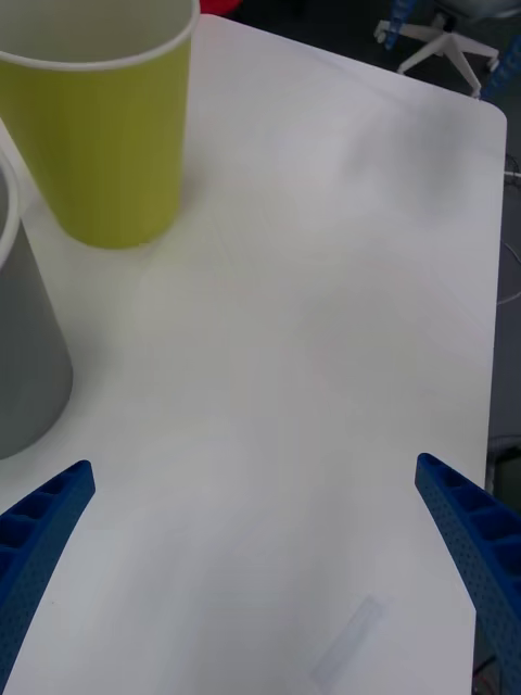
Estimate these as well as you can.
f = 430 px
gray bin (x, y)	column 22, row 357
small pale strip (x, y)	column 351, row 641
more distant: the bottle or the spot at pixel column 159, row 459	No bottle in this image.
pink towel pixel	No pink towel in view.
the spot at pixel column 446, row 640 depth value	37 centimetres.
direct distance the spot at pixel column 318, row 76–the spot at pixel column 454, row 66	188 centimetres.
